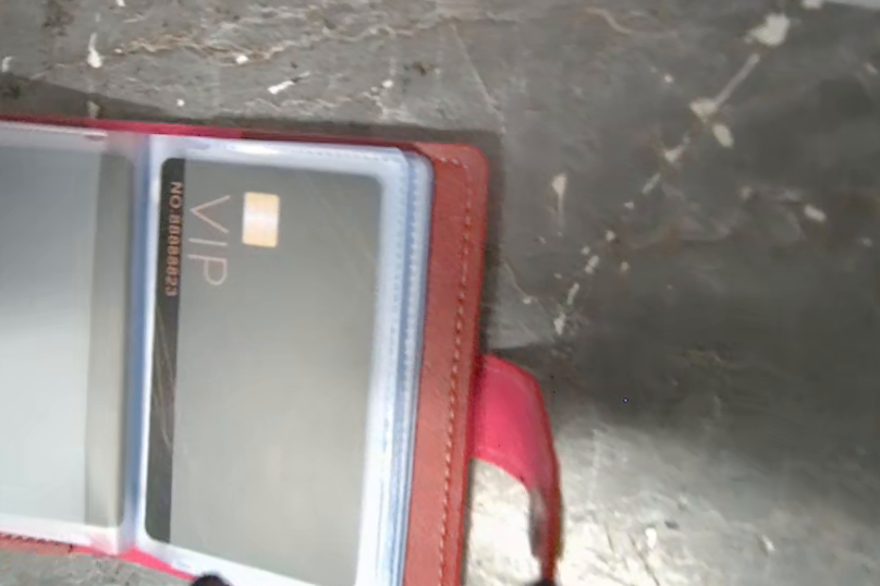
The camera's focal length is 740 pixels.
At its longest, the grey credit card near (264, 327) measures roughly three inches.
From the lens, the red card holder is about six inches away.
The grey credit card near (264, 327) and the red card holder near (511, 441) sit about two inches from each other.
